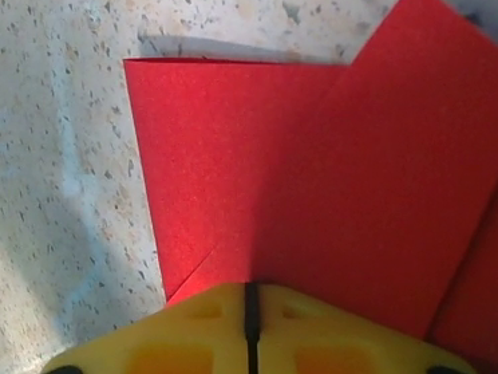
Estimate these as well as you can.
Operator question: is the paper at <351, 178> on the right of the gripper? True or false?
true

